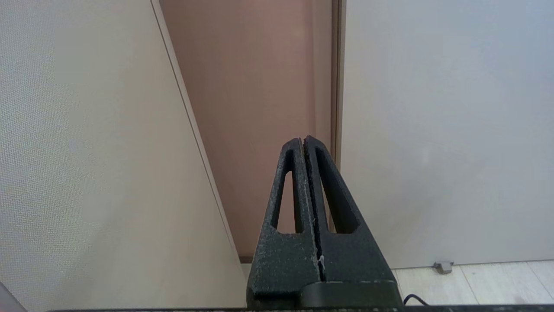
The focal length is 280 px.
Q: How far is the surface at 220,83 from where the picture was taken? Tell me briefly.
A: Somewhere near 59.1 centimetres.
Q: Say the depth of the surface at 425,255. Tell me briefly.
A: Somewhere near 86.9 centimetres.
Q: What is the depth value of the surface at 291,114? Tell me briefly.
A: Its depth is about 63.1 centimetres.
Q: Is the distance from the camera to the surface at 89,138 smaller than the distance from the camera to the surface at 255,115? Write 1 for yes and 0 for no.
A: 1
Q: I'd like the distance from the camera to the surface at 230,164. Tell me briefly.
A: Estimated at 73.9 centimetres.
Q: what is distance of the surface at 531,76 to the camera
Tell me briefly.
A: 52.4 centimetres.
